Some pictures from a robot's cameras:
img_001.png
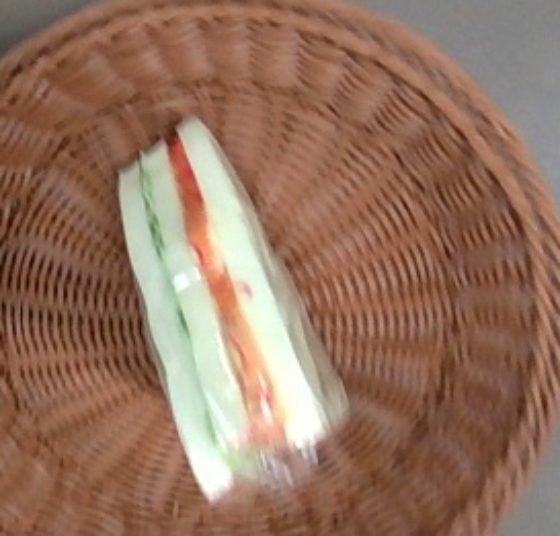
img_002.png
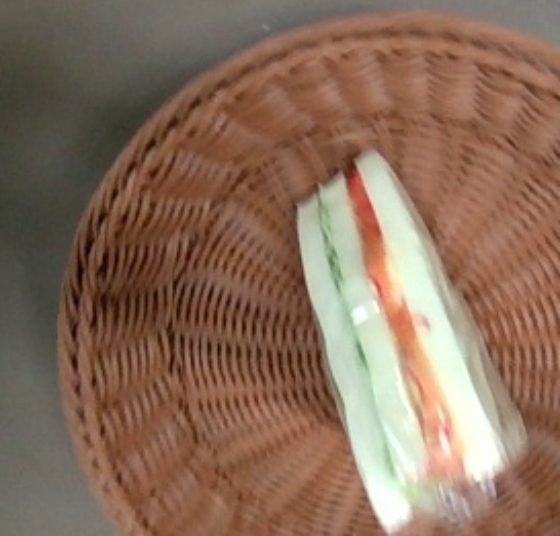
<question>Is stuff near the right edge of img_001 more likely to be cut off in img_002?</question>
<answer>Yes</answer>
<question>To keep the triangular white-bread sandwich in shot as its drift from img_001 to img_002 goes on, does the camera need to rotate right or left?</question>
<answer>Right</answer>
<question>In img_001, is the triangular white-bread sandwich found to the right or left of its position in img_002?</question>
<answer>Left</answer>
